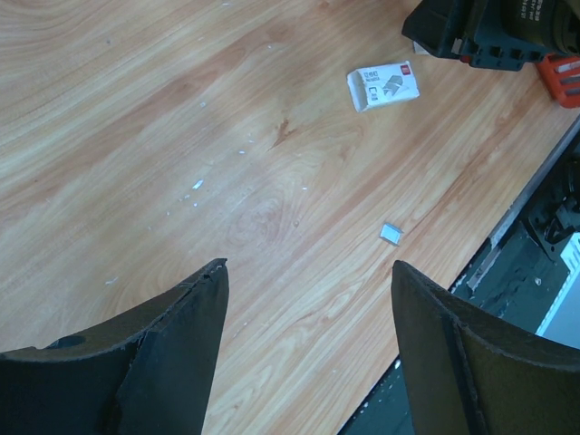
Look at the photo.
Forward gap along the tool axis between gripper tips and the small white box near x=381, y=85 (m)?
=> Around 0.197 m to go.
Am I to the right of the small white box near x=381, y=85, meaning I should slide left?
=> No.
